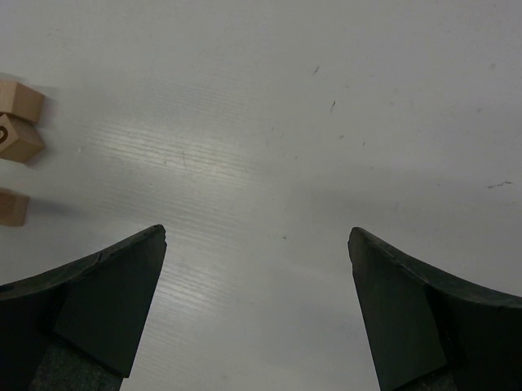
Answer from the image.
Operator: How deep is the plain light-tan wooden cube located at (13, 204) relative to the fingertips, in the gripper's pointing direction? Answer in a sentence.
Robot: That'd be 9.7cm.
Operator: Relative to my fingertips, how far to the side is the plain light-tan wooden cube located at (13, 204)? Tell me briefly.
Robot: Something like 23.0cm left.
